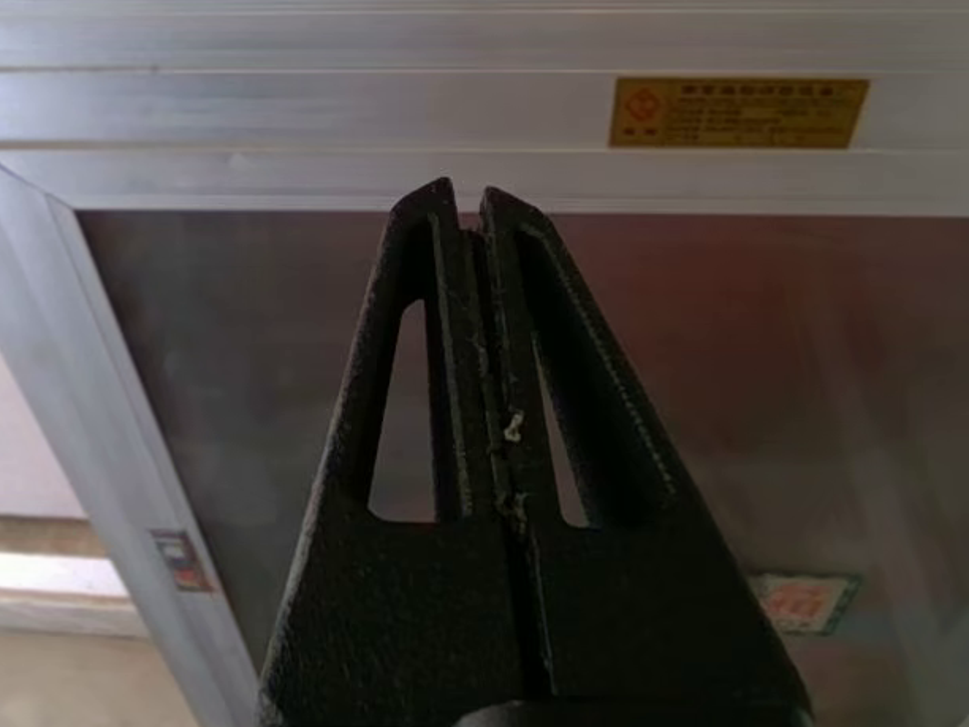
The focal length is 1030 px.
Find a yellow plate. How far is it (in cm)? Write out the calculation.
Location: (737, 111)
Opposite edges: (613, 112), (860, 114)
Span in pixels = √((860 - 613)² + (114 - 112)²) = 247 px
True span ≈ 8.9 cm
Depth = focal length × true span / span in pixels = 1030 × 8.9 / 247 = 37.1 cm
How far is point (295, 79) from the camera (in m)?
0.390
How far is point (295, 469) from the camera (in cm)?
60.3
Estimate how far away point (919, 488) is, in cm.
55.0
